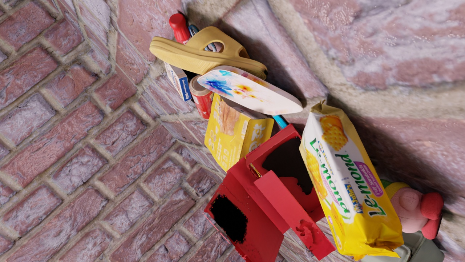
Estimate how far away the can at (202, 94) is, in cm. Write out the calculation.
Opposite edges: (192, 78), (209, 117)
Physical size ≈ 12.5 cm
Size in the image = √((209 - 192)² + (117 - 78)²) = 43 px
Focal length ≈ 330 px
Distance from the camera = focal length × physical size / size in the image = 330 × 12.5 / 43 = 95.9 cm
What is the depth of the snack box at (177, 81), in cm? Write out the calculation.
Opposite edges: (164, 61), (189, 99)
Physical size ≈ 13.2 cm
Size in the image = √((189 - 164)² + (99 - 61)²) = 45 px
Distance from the camera = focal length × physical size / size in the image = 330 × 13.2 / 45 = 96.8 cm
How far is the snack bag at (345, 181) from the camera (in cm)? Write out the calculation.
Opposite edges: (322, 101), (382, 255)
Physical size ≈ 26.9 cm
Size in the image = √((382 - 322)² + (255 - 101)²) = 165 px
Distance from the camera = focal length × physical size / size in the image = 330 × 26.9 / 165 = 53.8 cm
